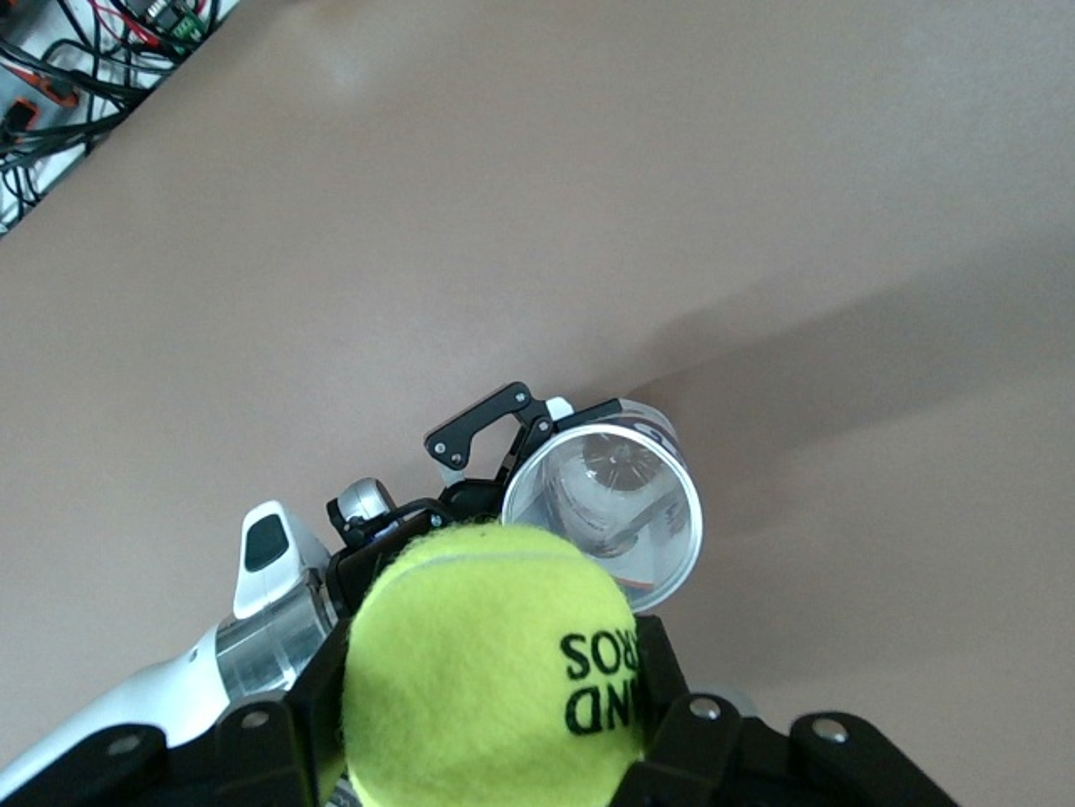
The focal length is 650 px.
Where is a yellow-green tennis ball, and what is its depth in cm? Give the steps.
Position in the image: (491, 680)
Opposite edges: (346, 665), (637, 665)
Apparent size = 637 − 346 = 291 px
True size ≈ 5.7 cm
Depth = focal length × true size ÷ apparent size = 650 × 5.7 ÷ 291 = 12.7 cm
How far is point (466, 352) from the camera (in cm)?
48.7
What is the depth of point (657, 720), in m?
0.119
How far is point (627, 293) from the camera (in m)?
0.439
